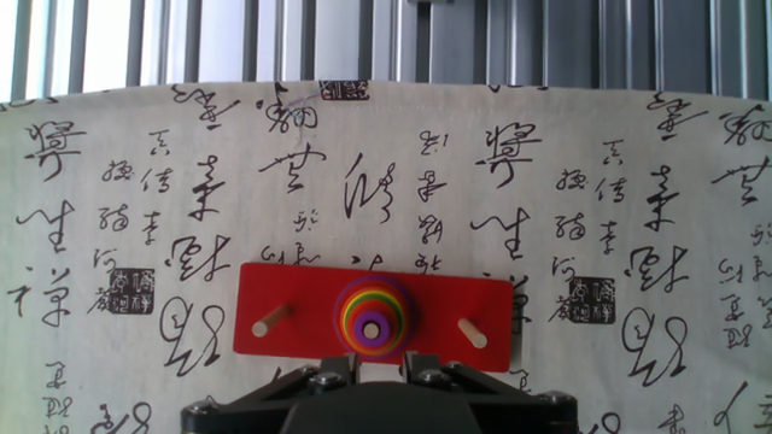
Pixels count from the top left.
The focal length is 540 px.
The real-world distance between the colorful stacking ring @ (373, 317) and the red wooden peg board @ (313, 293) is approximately 7.1 centimetres.
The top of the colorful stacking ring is 7.0 centimetres above the table.
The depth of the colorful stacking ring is 29.6 centimetres.
